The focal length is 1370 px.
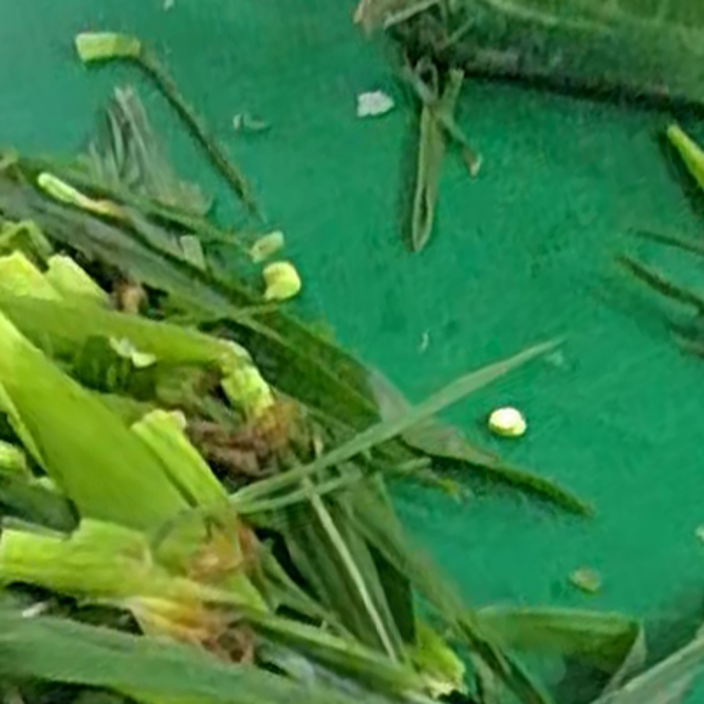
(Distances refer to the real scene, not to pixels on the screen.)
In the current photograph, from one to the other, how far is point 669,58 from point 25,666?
65.4 cm

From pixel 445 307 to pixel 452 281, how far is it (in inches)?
0.98

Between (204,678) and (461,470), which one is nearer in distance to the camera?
(204,678)

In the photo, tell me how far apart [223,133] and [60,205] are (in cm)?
14.5

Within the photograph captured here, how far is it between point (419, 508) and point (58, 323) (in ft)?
0.651

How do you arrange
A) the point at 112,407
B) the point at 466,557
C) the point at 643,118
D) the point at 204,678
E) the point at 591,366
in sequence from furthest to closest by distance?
the point at 643,118 > the point at 591,366 > the point at 466,557 > the point at 112,407 > the point at 204,678

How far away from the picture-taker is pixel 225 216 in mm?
808

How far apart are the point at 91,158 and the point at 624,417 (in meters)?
0.344

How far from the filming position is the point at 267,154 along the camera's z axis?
0.891 metres

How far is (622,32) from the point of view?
92.5 cm

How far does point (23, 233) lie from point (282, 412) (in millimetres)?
204

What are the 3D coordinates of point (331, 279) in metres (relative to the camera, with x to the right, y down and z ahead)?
(-0.012, -0.042, 0.783)

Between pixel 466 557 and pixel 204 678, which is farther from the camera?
pixel 466 557

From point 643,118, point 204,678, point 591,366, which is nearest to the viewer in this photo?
point 204,678

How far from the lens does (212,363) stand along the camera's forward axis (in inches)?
25.33

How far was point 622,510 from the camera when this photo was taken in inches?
28.18

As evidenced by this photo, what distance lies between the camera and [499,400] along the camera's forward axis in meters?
0.754

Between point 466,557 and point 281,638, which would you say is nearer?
point 281,638

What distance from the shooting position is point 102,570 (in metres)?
0.500

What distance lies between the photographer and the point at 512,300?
2.625 ft

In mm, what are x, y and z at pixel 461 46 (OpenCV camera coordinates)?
(74, -207, 930)

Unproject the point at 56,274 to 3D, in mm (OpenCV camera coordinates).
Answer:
(-157, -42, 720)

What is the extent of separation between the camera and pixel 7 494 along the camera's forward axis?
56.2cm
